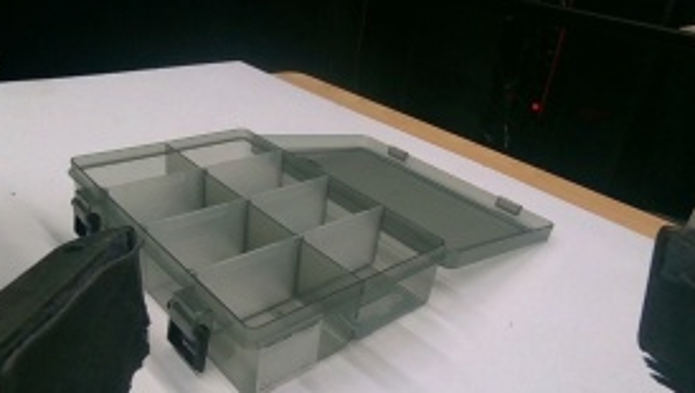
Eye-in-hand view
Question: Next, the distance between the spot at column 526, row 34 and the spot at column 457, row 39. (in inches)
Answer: 8.6 inches.

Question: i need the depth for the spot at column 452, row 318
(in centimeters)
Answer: 31.1 centimeters.

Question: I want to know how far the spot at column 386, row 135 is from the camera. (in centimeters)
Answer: 56.8 centimeters.

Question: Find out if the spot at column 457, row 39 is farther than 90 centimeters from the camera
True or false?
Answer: True.

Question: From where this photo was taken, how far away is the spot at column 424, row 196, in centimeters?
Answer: 44.3 centimeters.

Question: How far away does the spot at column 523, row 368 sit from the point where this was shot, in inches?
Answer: 11.0 inches.

